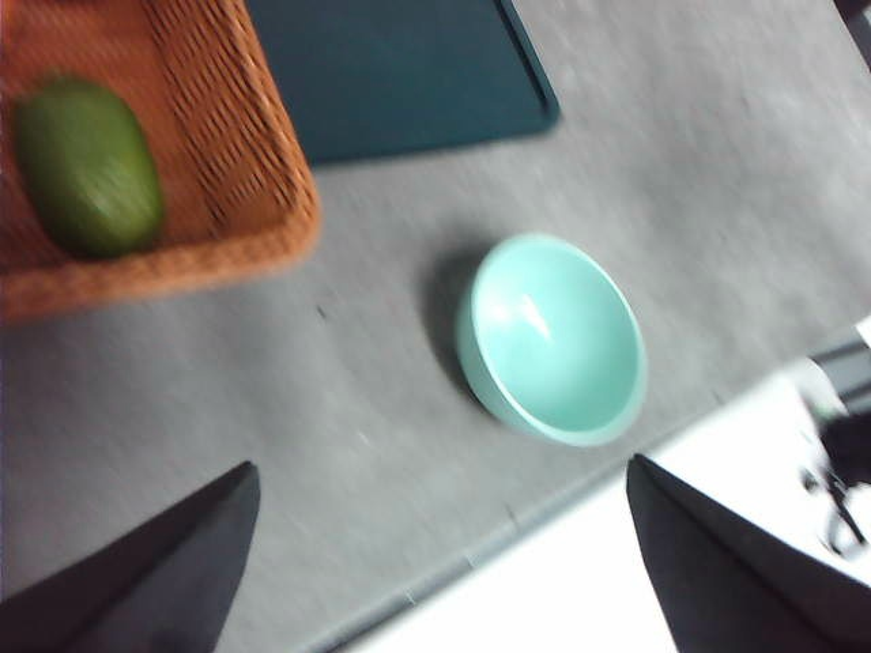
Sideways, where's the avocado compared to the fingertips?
142 mm left
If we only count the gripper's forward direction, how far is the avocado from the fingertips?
Around 148 mm
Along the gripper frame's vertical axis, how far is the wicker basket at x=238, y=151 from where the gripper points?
45 mm up
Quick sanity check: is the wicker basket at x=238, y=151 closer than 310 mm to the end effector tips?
Yes
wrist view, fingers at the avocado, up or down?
Up
